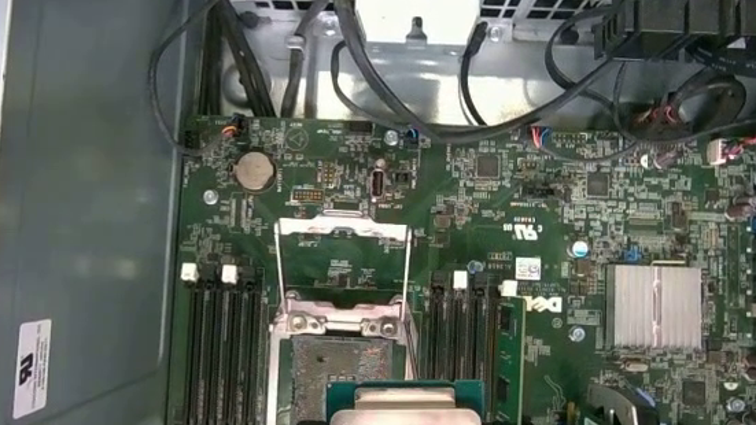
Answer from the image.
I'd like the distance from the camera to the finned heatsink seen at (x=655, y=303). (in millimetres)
272 mm.
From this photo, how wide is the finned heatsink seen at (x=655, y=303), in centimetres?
4.5 cm.
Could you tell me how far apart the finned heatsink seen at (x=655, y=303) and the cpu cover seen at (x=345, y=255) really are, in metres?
0.159 m.
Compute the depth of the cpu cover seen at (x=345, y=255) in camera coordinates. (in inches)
11.3 in.
